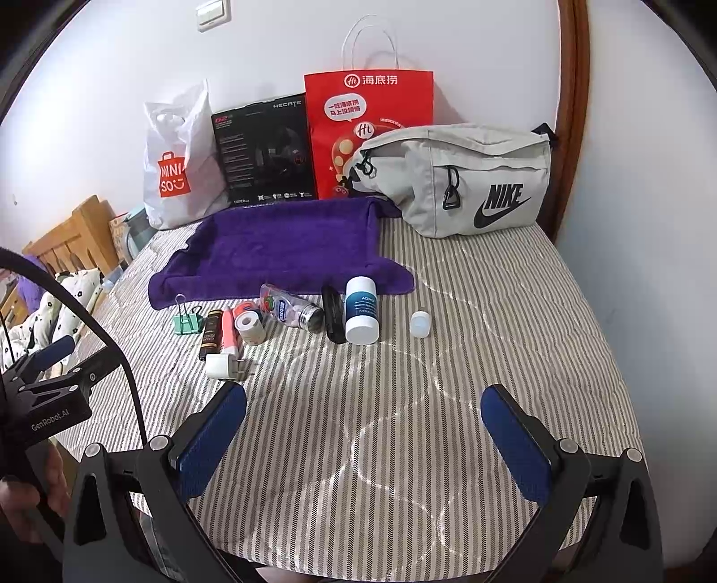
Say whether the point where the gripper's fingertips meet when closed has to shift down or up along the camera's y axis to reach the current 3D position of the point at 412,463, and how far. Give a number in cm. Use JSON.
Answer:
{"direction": "down", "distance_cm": 10.3}

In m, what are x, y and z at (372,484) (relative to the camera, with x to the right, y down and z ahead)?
(0.007, 0.154, 0.200)

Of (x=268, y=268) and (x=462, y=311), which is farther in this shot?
(x=268, y=268)

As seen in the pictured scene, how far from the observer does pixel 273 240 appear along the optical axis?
450 mm

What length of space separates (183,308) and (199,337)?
0.076m

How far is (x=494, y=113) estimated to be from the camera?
45.5 cm

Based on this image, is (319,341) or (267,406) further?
(319,341)

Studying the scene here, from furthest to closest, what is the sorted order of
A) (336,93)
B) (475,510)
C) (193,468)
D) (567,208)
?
(567,208)
(336,93)
(475,510)
(193,468)

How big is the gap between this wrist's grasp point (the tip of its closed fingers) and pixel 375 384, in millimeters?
146

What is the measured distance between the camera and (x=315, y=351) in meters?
0.300

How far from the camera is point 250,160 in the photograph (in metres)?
0.488

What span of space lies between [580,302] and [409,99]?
44.4 cm

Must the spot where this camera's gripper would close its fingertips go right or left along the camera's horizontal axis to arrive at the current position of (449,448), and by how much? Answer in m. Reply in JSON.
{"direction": "right", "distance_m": 0.076}

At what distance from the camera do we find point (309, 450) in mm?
223

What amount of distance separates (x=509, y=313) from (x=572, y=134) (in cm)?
51.3

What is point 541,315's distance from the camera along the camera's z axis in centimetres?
31.9

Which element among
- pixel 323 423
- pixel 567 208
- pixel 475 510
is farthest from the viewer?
pixel 567 208

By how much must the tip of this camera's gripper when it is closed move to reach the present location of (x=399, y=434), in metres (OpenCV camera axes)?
(0.032, 0.082, 0.102)

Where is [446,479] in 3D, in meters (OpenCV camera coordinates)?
(0.072, 0.152, 0.198)

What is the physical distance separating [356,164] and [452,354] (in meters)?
0.344

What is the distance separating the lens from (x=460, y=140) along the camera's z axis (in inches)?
13.82

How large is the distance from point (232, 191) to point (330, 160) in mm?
247

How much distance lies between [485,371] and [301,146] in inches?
19.71

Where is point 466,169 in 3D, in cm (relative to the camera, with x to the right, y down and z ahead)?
(15.6, -20.7, 36.6)

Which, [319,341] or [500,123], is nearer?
[319,341]

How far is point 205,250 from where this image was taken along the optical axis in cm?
44.4

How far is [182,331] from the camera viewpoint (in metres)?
0.319
